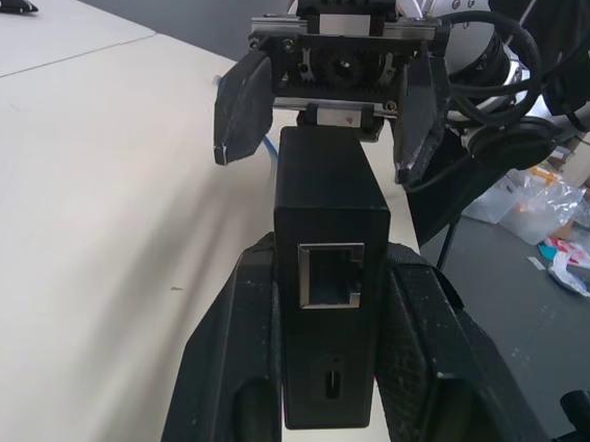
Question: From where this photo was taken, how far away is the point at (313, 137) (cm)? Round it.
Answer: Its depth is about 11cm.

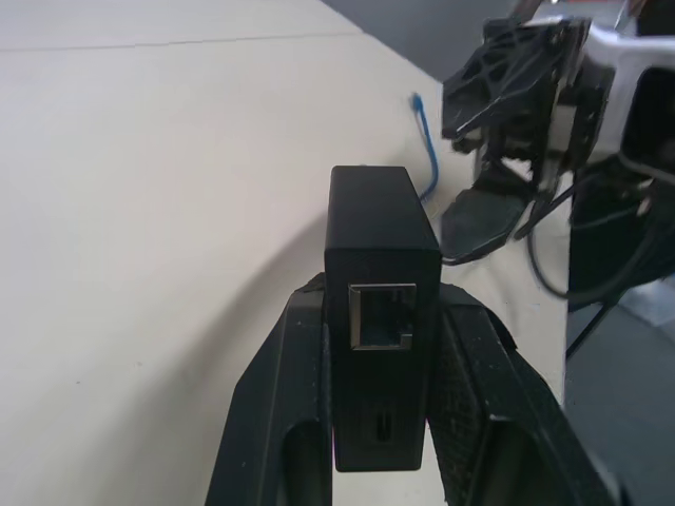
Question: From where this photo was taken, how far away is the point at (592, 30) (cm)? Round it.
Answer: Its depth is about 16cm.

